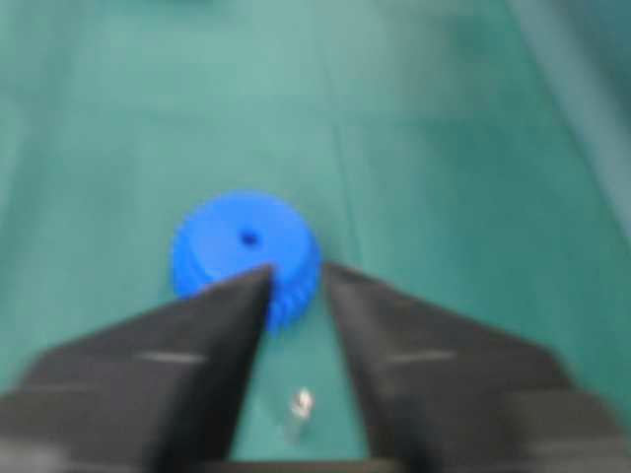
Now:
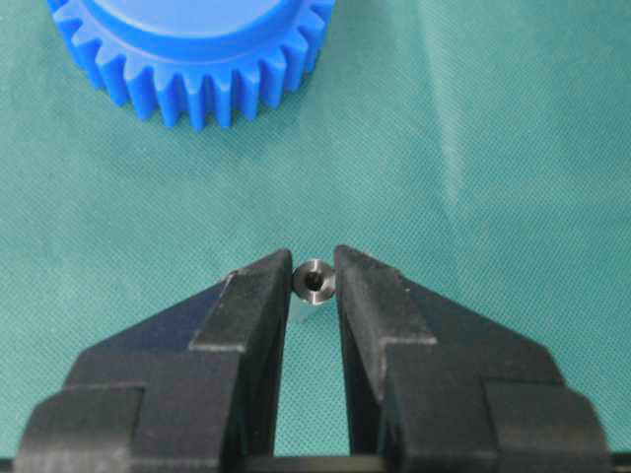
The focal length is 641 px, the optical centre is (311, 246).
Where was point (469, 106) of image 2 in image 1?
hidden
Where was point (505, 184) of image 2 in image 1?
hidden
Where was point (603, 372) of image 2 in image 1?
out of view
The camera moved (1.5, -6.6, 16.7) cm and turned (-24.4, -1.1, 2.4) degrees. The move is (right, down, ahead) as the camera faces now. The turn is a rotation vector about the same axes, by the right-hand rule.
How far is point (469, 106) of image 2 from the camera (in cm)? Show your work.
Match in image 1: hidden, so can't triangulate
Estimated depth ≈ 21.9 cm
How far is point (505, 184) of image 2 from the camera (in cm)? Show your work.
Match in image 1: hidden, so can't triangulate
Estimated depth ≈ 21.3 cm
